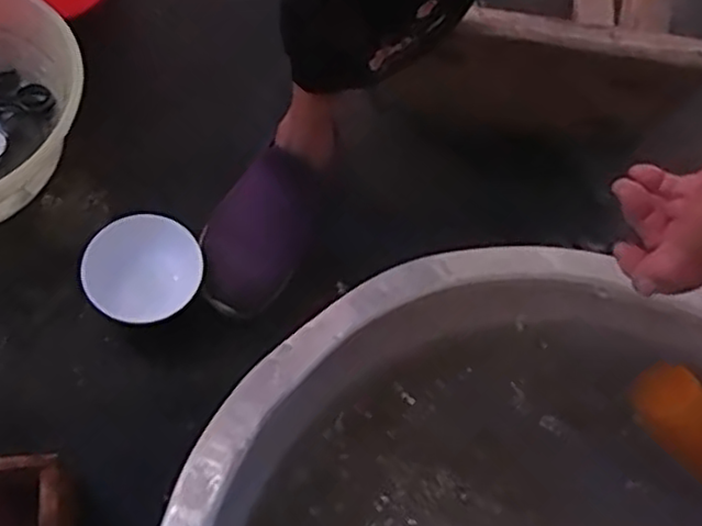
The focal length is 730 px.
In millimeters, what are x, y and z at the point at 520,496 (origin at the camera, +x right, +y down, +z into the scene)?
(123, 173, 596)

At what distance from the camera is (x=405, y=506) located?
0.572m

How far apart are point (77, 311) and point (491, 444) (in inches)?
16.17

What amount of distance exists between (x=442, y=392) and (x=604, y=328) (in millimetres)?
149

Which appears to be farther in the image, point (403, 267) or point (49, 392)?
point (49, 392)

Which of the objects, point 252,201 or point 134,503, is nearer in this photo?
point 134,503

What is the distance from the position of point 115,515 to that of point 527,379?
375 millimetres

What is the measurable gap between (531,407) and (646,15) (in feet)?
1.522

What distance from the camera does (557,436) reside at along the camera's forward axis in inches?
24.53

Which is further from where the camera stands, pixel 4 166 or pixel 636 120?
pixel 636 120

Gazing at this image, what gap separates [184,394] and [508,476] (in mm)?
305

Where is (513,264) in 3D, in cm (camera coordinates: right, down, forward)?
(13.2, -0.1, 63.6)

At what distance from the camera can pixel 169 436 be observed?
69.5 centimetres

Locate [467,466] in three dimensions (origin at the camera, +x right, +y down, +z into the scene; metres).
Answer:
(0.086, 0.154, 0.600)

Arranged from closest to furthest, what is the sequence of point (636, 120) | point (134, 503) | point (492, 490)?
point (492, 490)
point (134, 503)
point (636, 120)

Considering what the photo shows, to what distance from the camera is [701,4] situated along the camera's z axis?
3.633 ft

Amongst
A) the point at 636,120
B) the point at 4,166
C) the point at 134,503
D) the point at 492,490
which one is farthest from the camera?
the point at 636,120

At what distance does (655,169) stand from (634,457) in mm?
239

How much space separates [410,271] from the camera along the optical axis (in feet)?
2.012

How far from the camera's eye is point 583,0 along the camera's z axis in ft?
3.450

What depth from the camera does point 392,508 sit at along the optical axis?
0.571 metres

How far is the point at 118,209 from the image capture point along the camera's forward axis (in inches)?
30.76

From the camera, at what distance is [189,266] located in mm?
701
